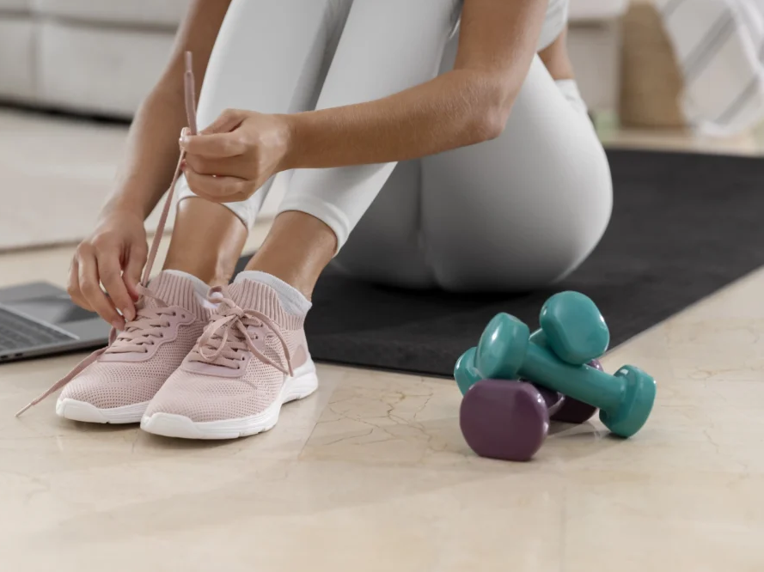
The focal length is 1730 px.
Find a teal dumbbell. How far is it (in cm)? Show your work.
Location: (566, 377)
Endpoints: (479, 340), (650, 410)
Span in the image = sqrt((650 - 479)^2 + (410 - 340)^2) = 185 px
Real span ≈ 15.5 cm
Depth = focal length * real span / span in the image = 1730 * 15.5 / 185 = 144.9 cm
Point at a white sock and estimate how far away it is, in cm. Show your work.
Location: (282, 289)
Endpoints: (243, 270), (309, 309)
Span in the image = sqrt((309 - 243)^2 + (309 - 270)^2) = 77 px
Real span ≈ 6.7 cm
Depth = focal length * real span / span in the image = 1730 * 6.7 / 77 = 150.5 cm
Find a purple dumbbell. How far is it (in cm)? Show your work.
Location: (507, 418)
Endpoints: (460, 424), (560, 410)
Span in the image = sqrt((560 - 460)^2 + (424 - 410)^2) = 101 px
Real span ≈ 8.3 cm
Depth = focal length * real span / span in the image = 1730 * 8.3 / 101 = 142.2 cm
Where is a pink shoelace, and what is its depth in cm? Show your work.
Location: (144, 315)
Endpoints: (18, 416), (192, 57)
Span in the image = sqrt((192 - 18)^2 + (416 - 57)^2) = 399 px
Real span ≈ 35.3 cm
Depth = focal length * real span / span in the image = 1730 * 35.3 / 399 = 153.1 cm
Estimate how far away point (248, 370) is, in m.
1.491
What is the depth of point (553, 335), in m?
1.440
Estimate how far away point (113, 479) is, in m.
1.384
